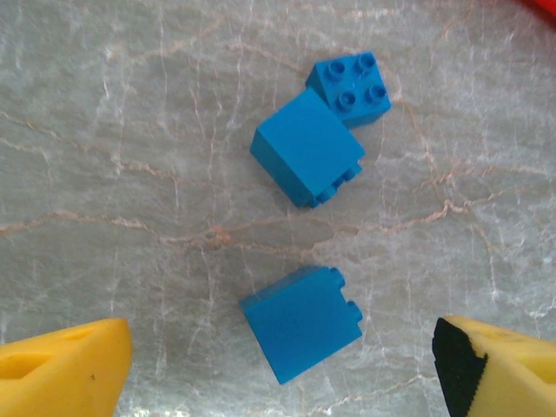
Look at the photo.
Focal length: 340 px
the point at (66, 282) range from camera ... 0.150 m.
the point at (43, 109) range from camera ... 0.159 m.
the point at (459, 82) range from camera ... 0.199 m.
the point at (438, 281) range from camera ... 0.179 m.
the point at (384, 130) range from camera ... 0.187 m.
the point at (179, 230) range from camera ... 0.162 m.
